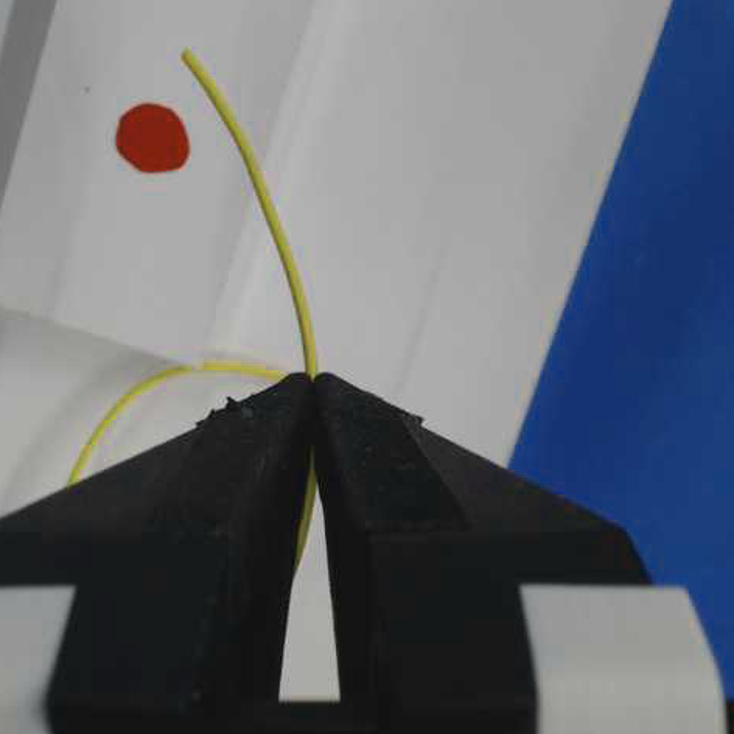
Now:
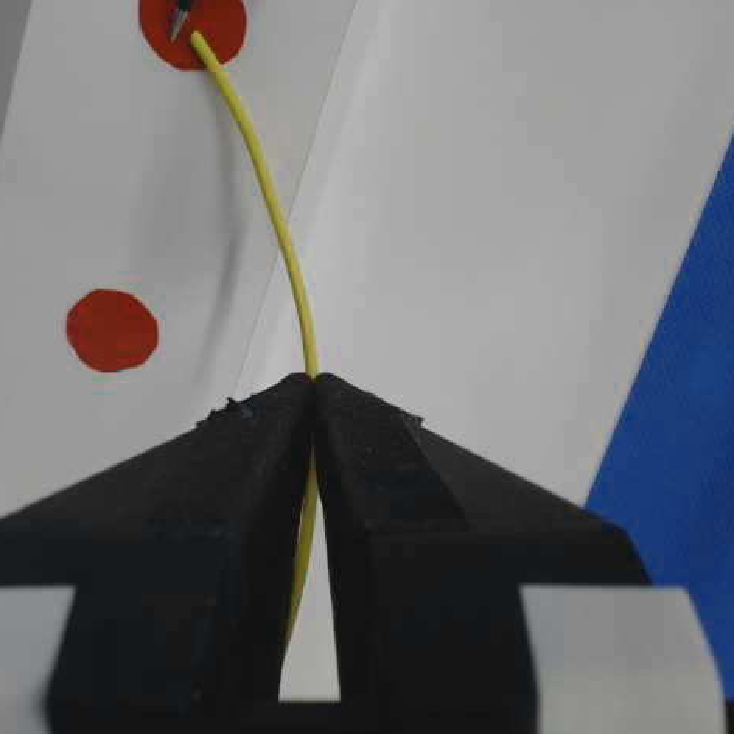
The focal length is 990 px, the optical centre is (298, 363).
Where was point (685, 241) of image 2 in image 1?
out of view
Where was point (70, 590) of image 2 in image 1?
on the gripper
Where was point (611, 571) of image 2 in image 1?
on the gripper
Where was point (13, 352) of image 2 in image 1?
out of view
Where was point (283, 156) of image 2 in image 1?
out of view
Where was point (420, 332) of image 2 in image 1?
out of view
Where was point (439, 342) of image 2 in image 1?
out of view
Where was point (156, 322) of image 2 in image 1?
out of view
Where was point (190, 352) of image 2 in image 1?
out of view
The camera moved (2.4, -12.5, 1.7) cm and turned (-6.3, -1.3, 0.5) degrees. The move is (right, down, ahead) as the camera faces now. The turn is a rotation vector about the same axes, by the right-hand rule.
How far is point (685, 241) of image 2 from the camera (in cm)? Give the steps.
In image 1: out of view, so can't triangulate
Estimated depth ≈ 21.2 cm
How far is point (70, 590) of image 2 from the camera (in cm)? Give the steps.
In image 1: it moves with the camera, so can't triangulate
Estimated depth ≈ 7.0 cm
